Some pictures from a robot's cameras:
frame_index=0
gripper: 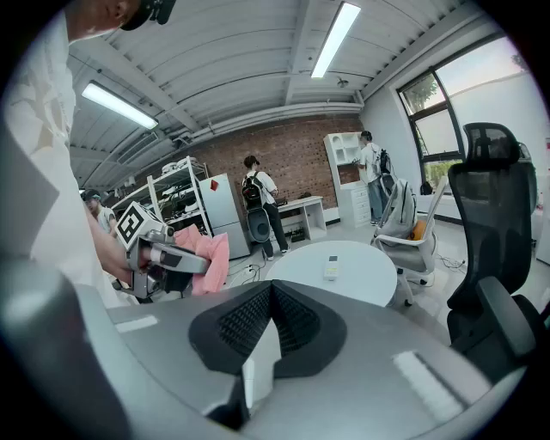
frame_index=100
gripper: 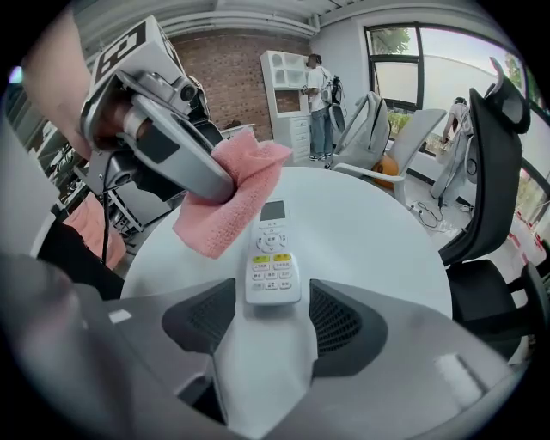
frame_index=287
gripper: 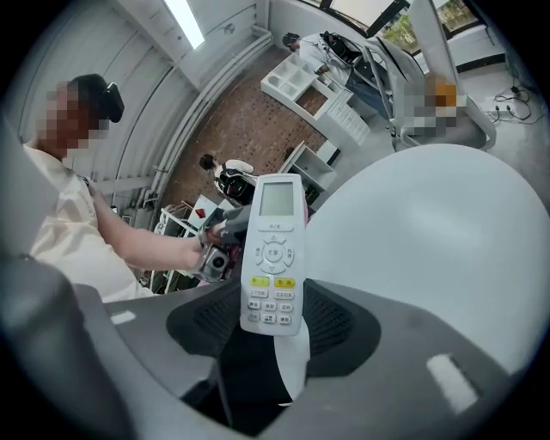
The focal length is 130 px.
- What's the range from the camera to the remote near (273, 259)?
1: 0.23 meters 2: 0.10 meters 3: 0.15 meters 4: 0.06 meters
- 2
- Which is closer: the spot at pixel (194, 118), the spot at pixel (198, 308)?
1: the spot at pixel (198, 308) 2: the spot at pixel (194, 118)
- 1
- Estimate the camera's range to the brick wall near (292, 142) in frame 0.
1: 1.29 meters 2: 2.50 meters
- 2
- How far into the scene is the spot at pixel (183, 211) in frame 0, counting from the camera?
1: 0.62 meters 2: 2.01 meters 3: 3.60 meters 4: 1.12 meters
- 2
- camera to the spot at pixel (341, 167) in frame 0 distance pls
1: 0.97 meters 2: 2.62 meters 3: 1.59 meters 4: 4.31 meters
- 2
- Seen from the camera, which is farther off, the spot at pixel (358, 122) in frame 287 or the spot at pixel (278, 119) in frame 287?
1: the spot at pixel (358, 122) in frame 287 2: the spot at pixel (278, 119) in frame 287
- 2
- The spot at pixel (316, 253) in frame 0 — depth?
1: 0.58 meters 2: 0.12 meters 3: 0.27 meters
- 1
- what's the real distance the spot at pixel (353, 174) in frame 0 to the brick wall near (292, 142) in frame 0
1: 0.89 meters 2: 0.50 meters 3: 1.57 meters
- 3
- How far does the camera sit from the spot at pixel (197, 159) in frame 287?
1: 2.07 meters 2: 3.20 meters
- 1
